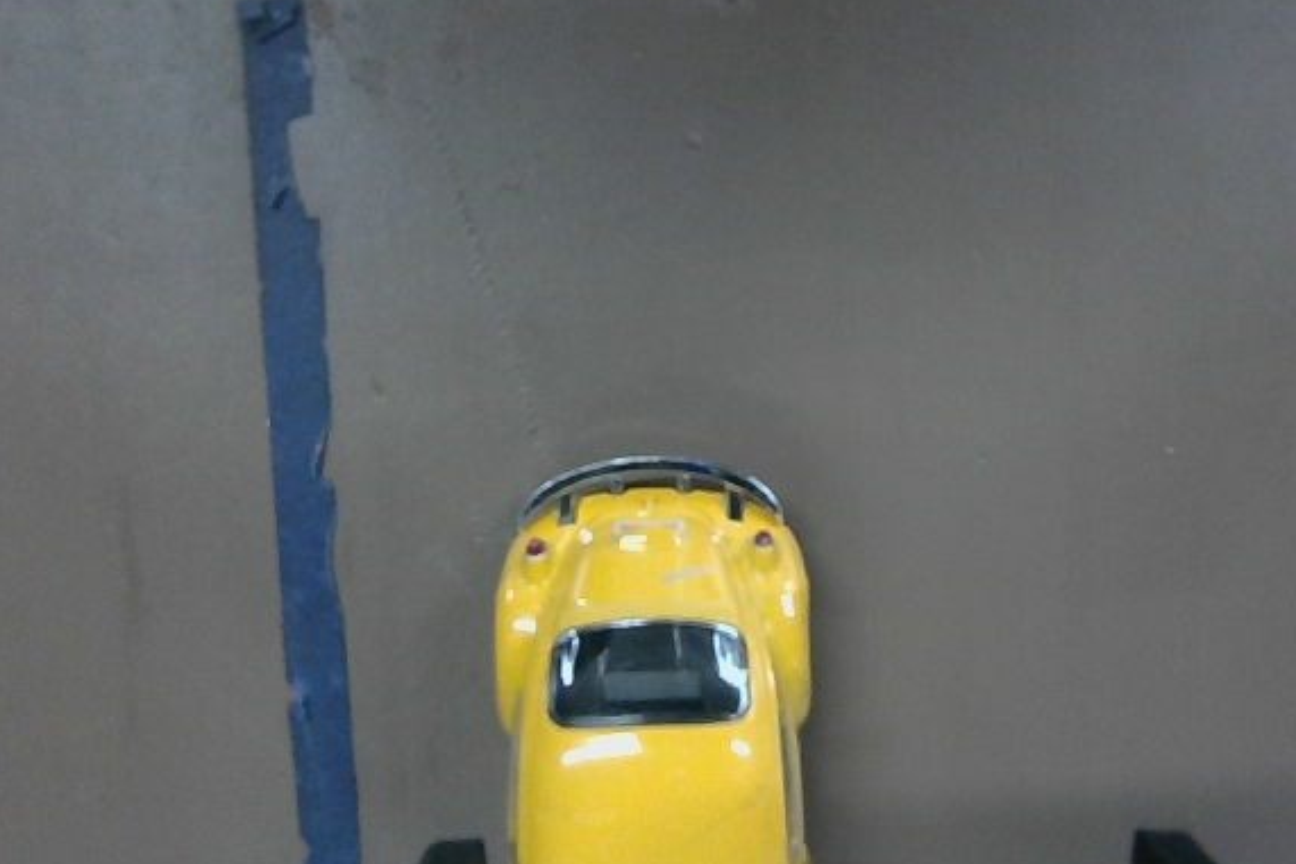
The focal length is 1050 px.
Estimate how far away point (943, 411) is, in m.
0.177
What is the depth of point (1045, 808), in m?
0.184
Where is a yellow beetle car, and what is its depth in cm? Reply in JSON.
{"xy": [652, 627], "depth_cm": 14.6}
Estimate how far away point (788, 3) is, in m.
0.170
